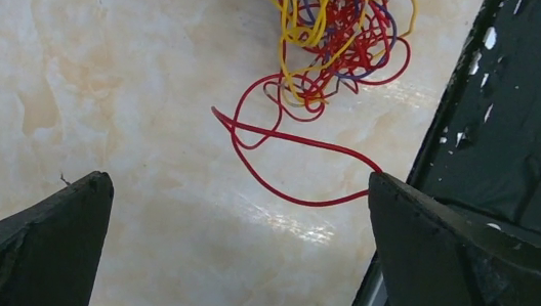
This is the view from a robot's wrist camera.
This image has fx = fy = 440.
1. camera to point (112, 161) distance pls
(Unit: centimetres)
I'd say 29.2 cm.
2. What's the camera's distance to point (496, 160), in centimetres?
Close to 27.4 cm.
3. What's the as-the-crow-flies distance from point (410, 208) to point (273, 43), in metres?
I'd say 0.174 m.
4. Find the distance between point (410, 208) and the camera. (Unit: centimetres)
11.9 cm, roughly.
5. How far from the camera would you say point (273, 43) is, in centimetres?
Estimated at 26.9 cm.
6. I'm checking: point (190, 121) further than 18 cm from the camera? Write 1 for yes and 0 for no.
1
